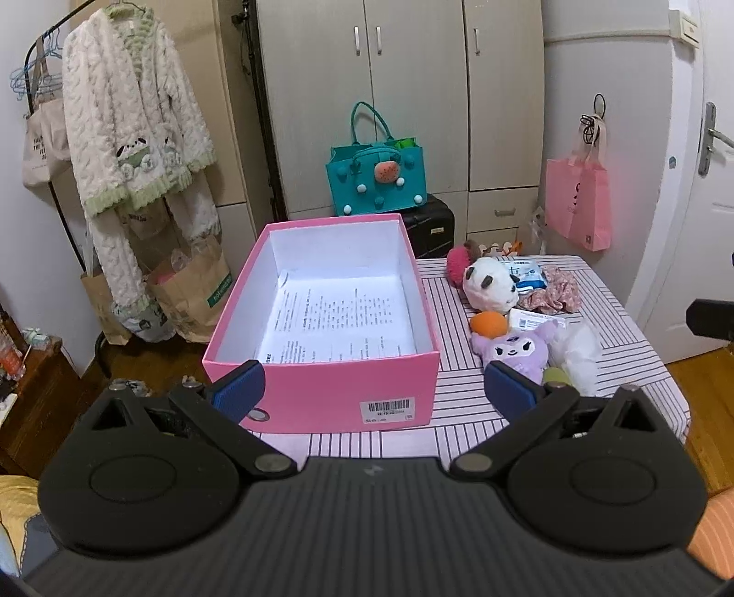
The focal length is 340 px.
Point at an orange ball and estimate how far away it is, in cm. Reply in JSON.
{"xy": [487, 324], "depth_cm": 40.6}
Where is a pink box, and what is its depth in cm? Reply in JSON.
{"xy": [327, 303], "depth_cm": 50.6}
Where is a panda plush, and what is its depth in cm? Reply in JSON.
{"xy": [490, 289], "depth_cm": 42.4}
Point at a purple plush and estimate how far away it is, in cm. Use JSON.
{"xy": [523, 351], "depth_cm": 34.3}
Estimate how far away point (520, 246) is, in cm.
135.0
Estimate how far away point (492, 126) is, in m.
1.15
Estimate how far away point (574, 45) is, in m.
0.84
